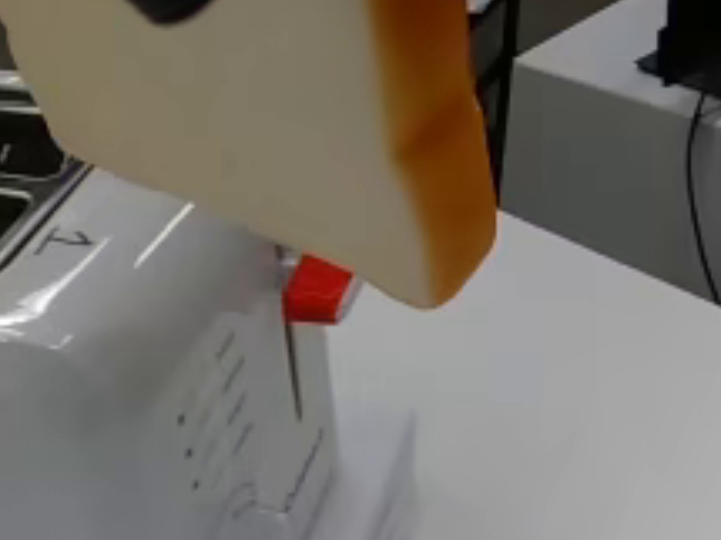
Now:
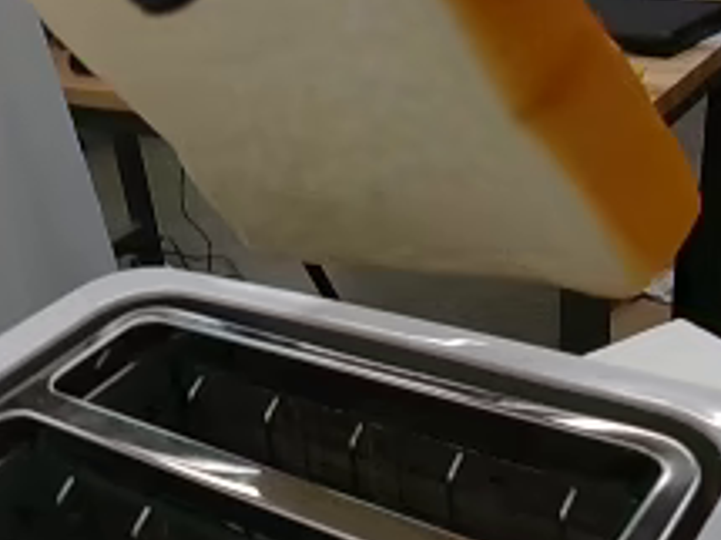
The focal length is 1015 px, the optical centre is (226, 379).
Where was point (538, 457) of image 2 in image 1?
[46, 137]
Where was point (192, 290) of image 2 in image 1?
out of view
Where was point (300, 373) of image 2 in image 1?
out of view
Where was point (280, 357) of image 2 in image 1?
out of view
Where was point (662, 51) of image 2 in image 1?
out of view
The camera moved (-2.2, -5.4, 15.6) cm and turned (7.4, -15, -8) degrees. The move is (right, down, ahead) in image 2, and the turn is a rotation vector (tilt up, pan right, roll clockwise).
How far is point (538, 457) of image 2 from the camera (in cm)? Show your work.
Same point in image 1: (46, 137)
Lens distortion: small
With the camera's turn undone = (46, 137) rotated by (-7.4, 15, 8) degrees = (340, 270)
Disparity in x = 340 - 538 = -198 px
Pixels from centre = 340 - 226 = 114 px
Depth = (focal length × move right - pixels from centre × move ahead) / disparity = (1015 × (-2.2) - 114 × 15.6) / (-198) = (-2233 - 1778.4) / (-198) = -4011.4 / (-198) = 20.3 cm
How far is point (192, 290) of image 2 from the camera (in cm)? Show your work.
Same point in image 1: out of view, so can't triangulate
Depth by eye ≈ 26.9 cm
